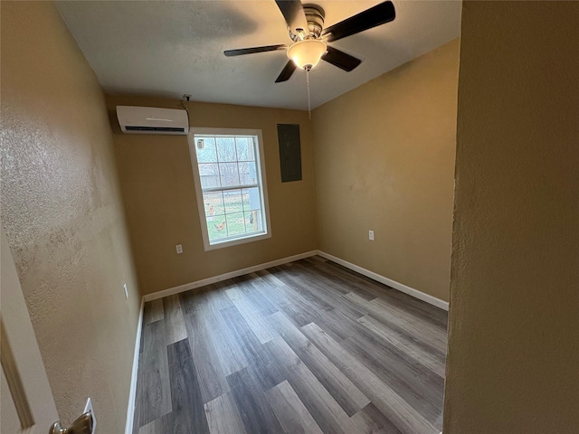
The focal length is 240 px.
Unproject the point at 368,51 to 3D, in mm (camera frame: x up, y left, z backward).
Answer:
(1342, -640, -1943)

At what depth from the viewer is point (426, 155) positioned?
219cm

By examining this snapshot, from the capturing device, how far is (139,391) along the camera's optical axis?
159cm

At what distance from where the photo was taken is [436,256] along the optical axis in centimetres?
225

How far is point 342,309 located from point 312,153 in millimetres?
2280

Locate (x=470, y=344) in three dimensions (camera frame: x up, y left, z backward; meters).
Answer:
(-0.42, -0.60, -0.79)

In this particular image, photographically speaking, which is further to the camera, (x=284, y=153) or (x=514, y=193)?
(x=284, y=153)

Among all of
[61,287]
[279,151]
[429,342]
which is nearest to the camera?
[61,287]

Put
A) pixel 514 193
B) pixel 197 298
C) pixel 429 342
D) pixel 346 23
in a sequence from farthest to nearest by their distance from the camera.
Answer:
pixel 197 298 → pixel 429 342 → pixel 346 23 → pixel 514 193

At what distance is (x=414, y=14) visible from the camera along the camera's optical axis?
60.2 inches

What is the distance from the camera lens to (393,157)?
2.47 meters

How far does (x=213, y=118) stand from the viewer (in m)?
2.92

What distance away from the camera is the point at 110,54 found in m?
1.73

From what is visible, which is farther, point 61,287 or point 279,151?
point 279,151

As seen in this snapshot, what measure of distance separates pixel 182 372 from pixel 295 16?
2.34 meters

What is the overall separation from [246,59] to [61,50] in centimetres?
114

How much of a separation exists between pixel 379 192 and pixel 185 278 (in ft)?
8.41

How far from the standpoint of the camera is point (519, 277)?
637mm

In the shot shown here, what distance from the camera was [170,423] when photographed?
4.47 feet

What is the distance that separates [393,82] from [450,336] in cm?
233

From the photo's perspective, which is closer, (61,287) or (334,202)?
(61,287)

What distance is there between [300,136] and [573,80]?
3197mm

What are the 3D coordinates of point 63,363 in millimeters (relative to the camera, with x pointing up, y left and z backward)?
(-442, 679, -723)
